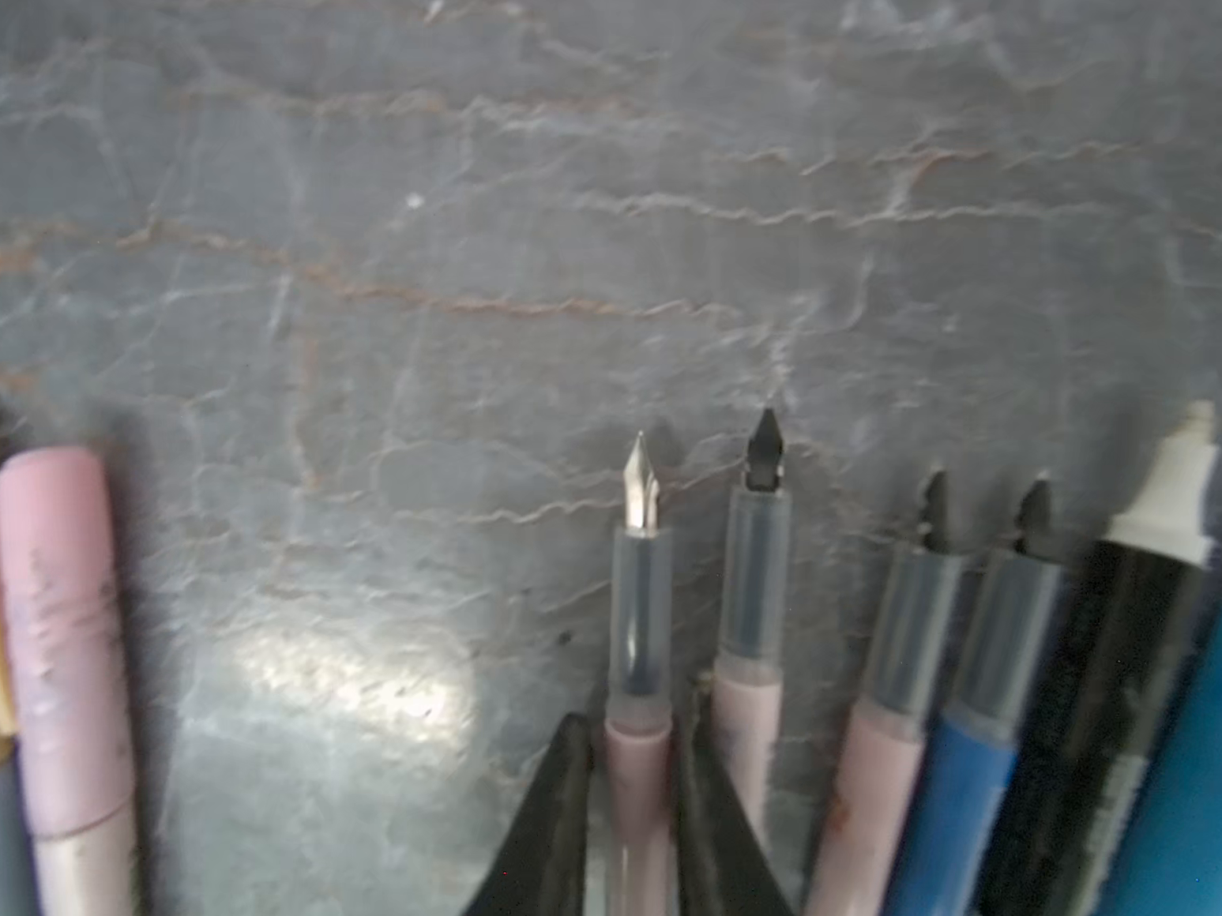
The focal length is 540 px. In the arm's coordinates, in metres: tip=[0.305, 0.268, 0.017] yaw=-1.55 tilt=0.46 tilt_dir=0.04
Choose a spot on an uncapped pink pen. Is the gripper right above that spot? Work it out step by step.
Uncapped pink pen: at (639, 610)
Spot straight below the gripper: (622, 746)
Gap right in the image ≈ 0.003 m
Gap up in the image ≈ 0.023 m
Image right, in the arm's axes = (cos(yaw), sin(yaw)) = (cos(-1.55), sin(-1.55)) = (0.021, -1.000)
Image up, in the arm's axes = (-sin(yaw), cos(yaw)) = (1.000, 0.021)
Move = gap right × image right + gap up × image up = 0.003 × (0.021, -1.000) + 0.023 × (1.000, 0.021) = (0.023, -0.003) m
Goal = tip + move = (0.305, 0.268) + (0.023, -0.003) = (0.328, 0.265) m
Length of the move = √(0.023² + (-0.003)²) = 0.023 m
Lined up (within 0.02 m)? 0.023 ≥ 0.02, so no
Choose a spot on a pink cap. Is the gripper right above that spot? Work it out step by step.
Pink cap: at (57, 633)
Spot straight below the gripper: (622, 746)
Gap right in the image ≈ -0.089 m
Gap up in the image ≈ 0.022 m
Image right, in the arm's axes = (cos(yaw), sin(yaw)) = (cos(-1.55), sin(-1.55)) = (0.021, -1.000)
Image up, in the arm's axes = (-sin(yaw), cos(yaw)) = (1.000, 0.021)
Move = gap right × image right + gap up × image up = -0.089 × (0.021, -1.000) + 0.022 × (1.000, 0.021) = (0.020, 0.089) m
Goal = tip + move = (0.305, 0.268) + (0.020, 0.089) = (0.325, 0.357) m
Length of the move = √(0.020² + 0.089²) = 0.091 m
Lined up (within 0.02 m)? 0.091 ≥ 0.02, so no
